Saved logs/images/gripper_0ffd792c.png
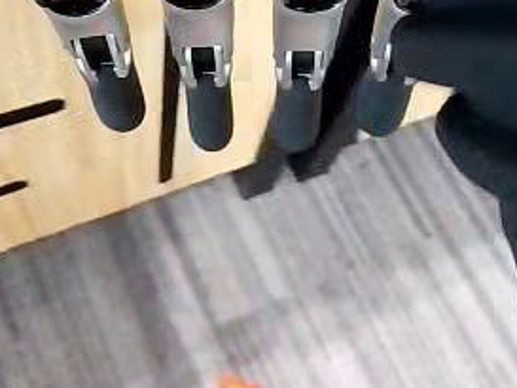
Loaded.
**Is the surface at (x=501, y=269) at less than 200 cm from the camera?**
yes

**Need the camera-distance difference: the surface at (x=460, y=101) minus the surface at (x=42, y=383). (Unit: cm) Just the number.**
-51.7

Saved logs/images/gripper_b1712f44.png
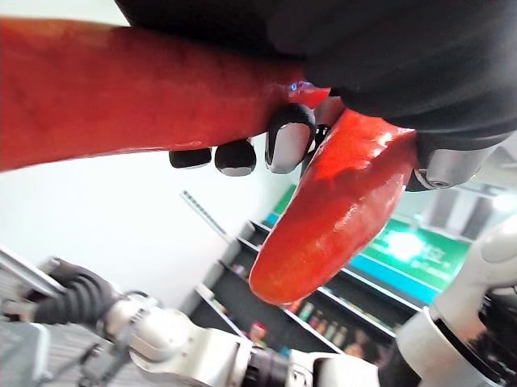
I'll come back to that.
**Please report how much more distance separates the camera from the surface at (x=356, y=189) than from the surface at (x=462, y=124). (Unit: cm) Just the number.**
2.9

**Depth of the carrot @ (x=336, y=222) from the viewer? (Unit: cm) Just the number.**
8.9

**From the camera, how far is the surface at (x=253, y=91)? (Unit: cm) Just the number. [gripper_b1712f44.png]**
8.2

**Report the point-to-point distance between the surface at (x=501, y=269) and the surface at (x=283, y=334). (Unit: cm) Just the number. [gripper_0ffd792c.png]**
30.6

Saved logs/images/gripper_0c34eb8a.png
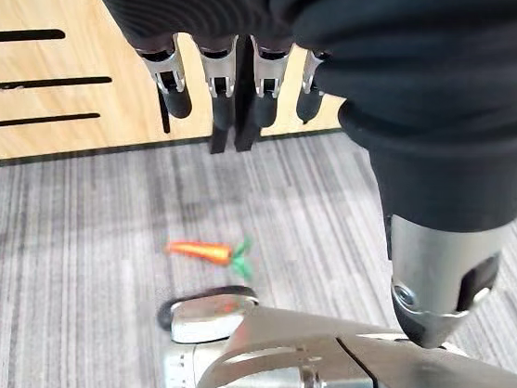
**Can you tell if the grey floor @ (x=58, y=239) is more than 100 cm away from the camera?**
no

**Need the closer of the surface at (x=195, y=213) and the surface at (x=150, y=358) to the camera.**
surface at (x=150, y=358)

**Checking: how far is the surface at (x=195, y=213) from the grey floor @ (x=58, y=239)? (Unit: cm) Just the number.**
31.1

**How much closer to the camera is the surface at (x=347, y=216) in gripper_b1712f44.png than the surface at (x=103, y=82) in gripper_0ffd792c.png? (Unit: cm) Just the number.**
6.4

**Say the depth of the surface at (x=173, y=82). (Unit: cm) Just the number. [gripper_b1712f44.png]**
6.5

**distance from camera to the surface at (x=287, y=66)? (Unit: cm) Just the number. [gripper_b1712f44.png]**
8.9

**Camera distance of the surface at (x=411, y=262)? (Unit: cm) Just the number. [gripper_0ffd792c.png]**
72.6

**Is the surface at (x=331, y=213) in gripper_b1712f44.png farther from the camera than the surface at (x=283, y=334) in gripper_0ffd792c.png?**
no

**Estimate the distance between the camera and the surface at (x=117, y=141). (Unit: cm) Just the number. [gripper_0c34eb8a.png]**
65.4

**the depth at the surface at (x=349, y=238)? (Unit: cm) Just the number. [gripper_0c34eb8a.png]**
76.0

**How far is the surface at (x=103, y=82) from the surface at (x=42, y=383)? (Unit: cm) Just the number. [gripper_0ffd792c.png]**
53.3

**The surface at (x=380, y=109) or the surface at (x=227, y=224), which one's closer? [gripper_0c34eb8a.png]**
surface at (x=380, y=109)

